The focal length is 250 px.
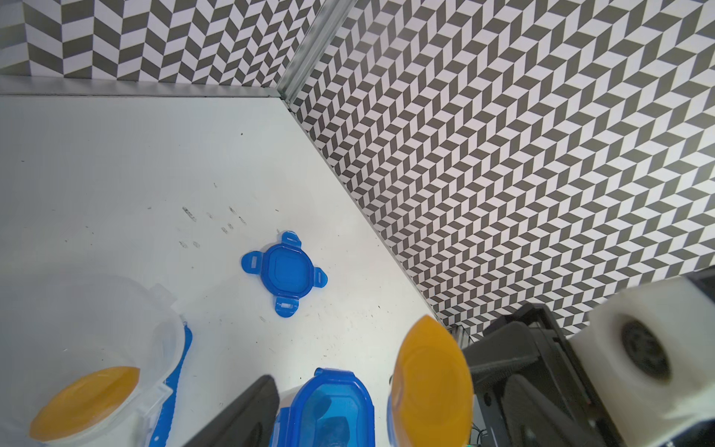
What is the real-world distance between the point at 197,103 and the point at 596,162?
684mm

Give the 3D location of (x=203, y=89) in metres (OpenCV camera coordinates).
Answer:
(-0.296, -0.235, 0.419)

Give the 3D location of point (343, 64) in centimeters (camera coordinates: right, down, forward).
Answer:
(-7.7, -35.6, 54.3)

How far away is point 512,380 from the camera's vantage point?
0.09 meters

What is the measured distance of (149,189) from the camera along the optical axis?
1.011 ft

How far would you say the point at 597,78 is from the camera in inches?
15.54

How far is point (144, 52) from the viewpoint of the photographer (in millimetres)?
328

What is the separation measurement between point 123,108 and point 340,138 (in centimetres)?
38.1

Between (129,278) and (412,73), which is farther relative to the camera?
(412,73)

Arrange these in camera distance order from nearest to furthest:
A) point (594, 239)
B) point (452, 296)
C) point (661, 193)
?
point (661, 193) → point (594, 239) → point (452, 296)

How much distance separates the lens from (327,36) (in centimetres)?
52.2

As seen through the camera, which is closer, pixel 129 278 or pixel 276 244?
pixel 129 278

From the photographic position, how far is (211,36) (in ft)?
1.23

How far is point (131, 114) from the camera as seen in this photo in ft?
1.08

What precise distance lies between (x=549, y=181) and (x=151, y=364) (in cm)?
63.5

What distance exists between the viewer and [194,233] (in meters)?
0.32

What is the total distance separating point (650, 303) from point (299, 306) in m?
0.38
